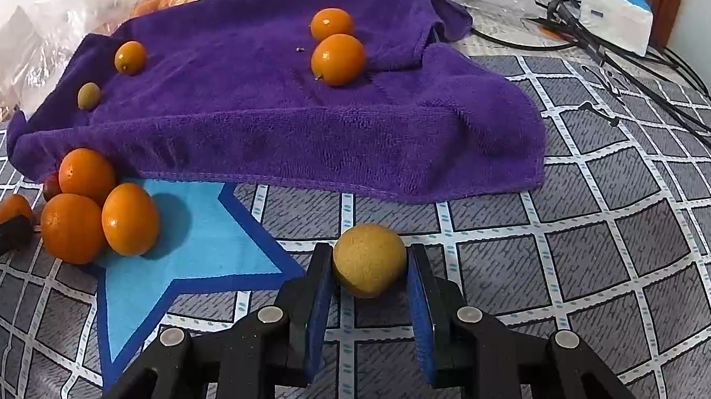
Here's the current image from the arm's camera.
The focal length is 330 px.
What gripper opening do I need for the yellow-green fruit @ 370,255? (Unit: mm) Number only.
26
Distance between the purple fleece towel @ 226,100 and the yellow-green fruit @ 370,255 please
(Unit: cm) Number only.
15.1
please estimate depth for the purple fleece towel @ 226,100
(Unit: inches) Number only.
7.7
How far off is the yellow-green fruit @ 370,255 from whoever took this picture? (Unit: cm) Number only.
10.5
